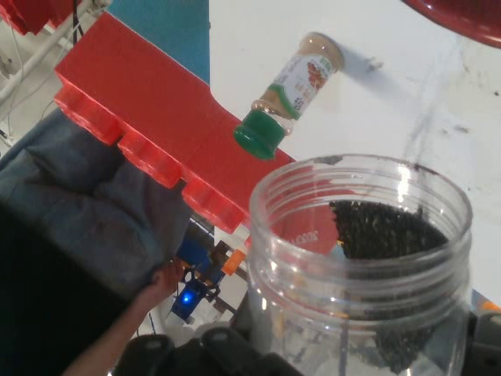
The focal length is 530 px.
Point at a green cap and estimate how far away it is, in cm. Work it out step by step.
Location: (259, 134)
Edge pixels: (242, 121), (276, 148)
Span in the image = sqrt((276 - 242)**2 + (148 - 121)**2) = 43 px
True span ~ 3.2 cm
Distance = focal length * true span / span in the image = 530 * 3.2 / 43 = 39.4 cm
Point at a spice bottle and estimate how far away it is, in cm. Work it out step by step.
Location: (318, 57)
Edge pixels: (247, 150), (331, 41)
Span in the image = sqrt((331 - 247)**2 + (150 - 41)**2) = 138 px
True span ~ 10.4 cm
Distance = focal length * true span / span in the image = 530 * 10.4 / 138 = 39.9 cm
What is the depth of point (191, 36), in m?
0.974
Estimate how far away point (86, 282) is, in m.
1.040
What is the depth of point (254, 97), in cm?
60.1
